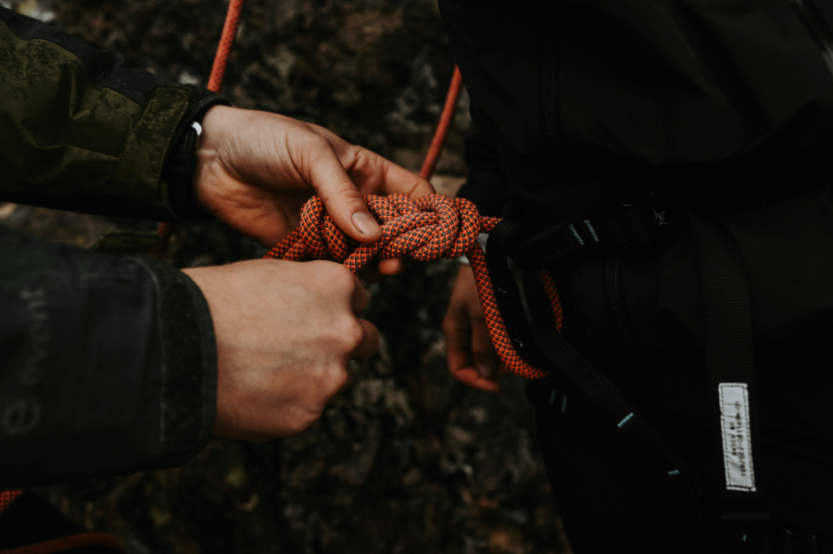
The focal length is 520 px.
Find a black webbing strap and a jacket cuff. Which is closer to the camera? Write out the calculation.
Black webbing strap: at (731, 371), depth ~ 28.8 cm
Jacket cuff: at (183, 366), depth ~ 25.1 cm
Comparison: 25.1 < 28.8
Closer to the camera: jacket cuff
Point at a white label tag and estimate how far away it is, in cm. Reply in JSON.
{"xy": [737, 436], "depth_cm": 29.8}
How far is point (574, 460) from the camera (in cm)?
42.3
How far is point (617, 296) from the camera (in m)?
0.321
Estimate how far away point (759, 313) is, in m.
0.280
